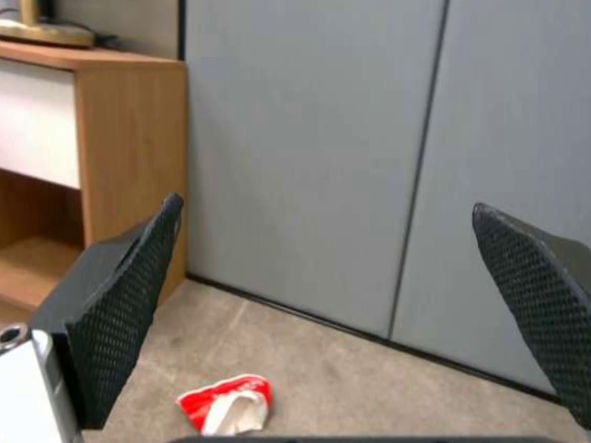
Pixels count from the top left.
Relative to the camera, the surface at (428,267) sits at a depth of 73.9 centimeters.
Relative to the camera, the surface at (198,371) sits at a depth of 67.6 centimeters.
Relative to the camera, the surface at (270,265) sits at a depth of 85.0 centimeters.
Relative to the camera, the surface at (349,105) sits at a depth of 71.6 centimeters.
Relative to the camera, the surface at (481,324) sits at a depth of 73.1 centimeters.
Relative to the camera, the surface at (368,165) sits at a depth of 73.0 centimeters.
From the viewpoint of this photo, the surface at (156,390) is 62.7 centimeters away.
